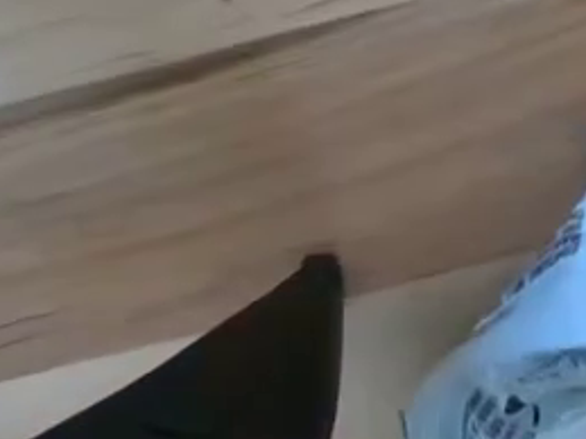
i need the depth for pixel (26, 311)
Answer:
Roughly 0.106 m from the viewpoint.
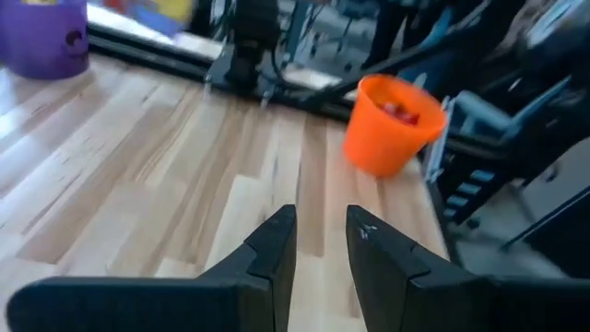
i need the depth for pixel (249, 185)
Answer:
Roughly 0.414 m from the viewpoint.
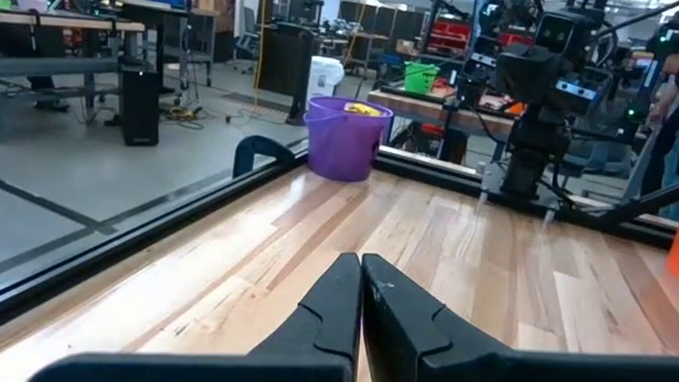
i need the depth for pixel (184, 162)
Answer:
Roughly 3.034 m from the viewpoint.
